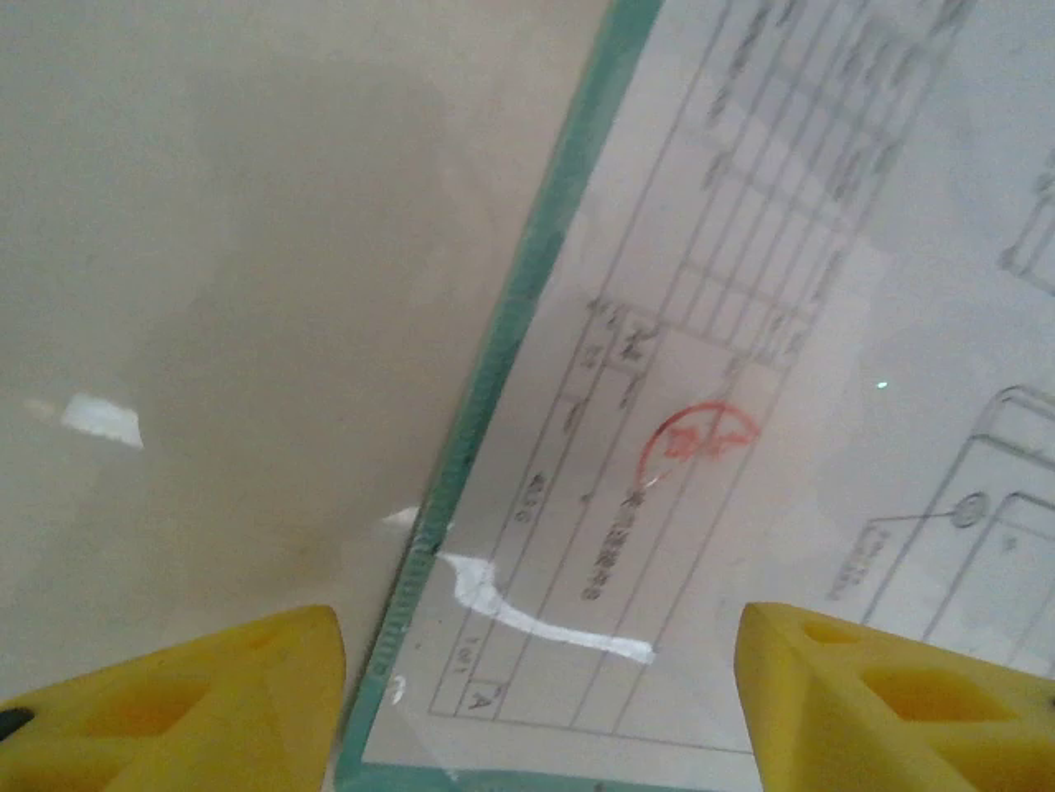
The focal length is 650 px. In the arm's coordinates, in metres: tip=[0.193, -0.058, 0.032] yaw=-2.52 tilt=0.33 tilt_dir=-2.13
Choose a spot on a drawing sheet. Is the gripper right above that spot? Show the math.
Drawing sheet: at (778, 391)
Spot straight below the gripper: (502, 561)
Error right in the picture ≈ 0.052 m
Error up in the picture ≈ 0.026 m
Picture right, in the arm's axes = (cos(yaw), sin(yaw)) = (cos(-2.52), sin(-2.52)) = (-0.813, -0.582)
Picture up, in the arm's axes = (-sin(yaw), cos(yaw)) = (0.582, -0.813)
Move = error right × picture right + error up × picture up = 0.052 × (-0.813, -0.582) + 0.026 × (0.582, -0.813) = (-0.027, -0.051) m
Target = tip + move = (0.193, -0.058) + (-0.027, -0.051) = (0.166, -0.109) m
Distance to move = √((-0.027)² + (-0.051)²) = 0.058 m
Lined up (within 0.02 m)? 0.058 ≥ 0.02, so no
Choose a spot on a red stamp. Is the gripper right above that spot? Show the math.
Red stamp: at (709, 428)
Spot straight below the gripper: (502, 561)
Error right in the picture ≈ 0.039 m
Error up in the picture ≈ 0.020 m
Picture right, in the arm's axes = (cos(yaw), sin(yaw)) = (cos(-2.52), sin(-2.52)) = (-0.813, -0.582)
Picture up, in the arm's axes = (-sin(yaw), cos(yaw)) = (0.582, -0.813)
Move = error right × picture right + error up × picture up = 0.039 × (-0.813, -0.582) + 0.020 × (0.582, -0.813) = (-0.020, -0.039) m
Target = tip + move = (0.193, -0.058) + (-0.020, -0.039) = (0.173, -0.097) m
Distance to move = √((-0.020)² + (-0.039)²) = 0.044 m
Lined up (within 0.02 m)? 0.044 ≥ 0.02, so no
